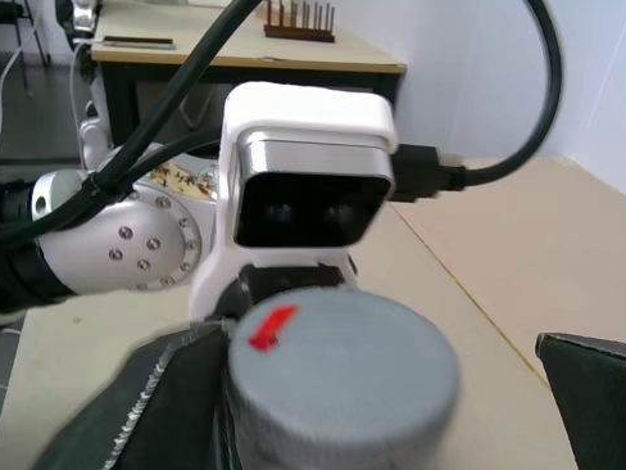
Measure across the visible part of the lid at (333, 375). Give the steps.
True size: about 4.3 cm
Opposite edges: (231, 375), (457, 375)
Size in pixels = 457 - 231 = 226 px
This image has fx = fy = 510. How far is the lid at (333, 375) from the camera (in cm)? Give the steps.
Depth = focal length * true size / size in pixels = 510 * 4.3 / 226 = 9.7 cm
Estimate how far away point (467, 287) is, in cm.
50.3
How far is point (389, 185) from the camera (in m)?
0.142
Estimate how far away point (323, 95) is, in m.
0.137
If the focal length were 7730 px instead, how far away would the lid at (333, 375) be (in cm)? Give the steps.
Depth = focal length * true size / size in pixels = 7730 * 4.3 / 226 = 147.1 cm
